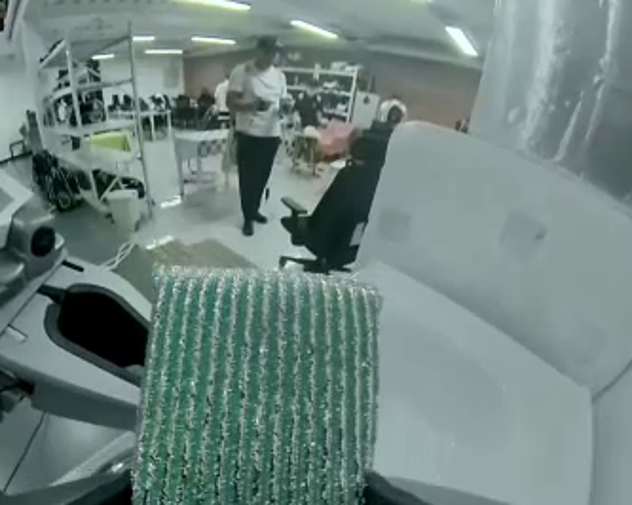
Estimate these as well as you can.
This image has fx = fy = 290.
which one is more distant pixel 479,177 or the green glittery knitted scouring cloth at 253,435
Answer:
Pixel 479,177 is the farther one.
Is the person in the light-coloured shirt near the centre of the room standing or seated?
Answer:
The person is standing.
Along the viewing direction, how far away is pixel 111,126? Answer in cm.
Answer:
About 277 centimetres from the camera.
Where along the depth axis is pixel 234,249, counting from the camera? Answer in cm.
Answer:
243 centimetres, roughly.
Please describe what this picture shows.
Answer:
A wide-angle view of a brightly lit indoor workspace shows a striped, glittery item close to the camera, a pale padded-looking surface on the right, and a person standing near a dark office chair among shelves and tables.
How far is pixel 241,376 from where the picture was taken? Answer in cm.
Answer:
Looks like 7 centimetres.
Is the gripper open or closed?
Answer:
Closed on an object.
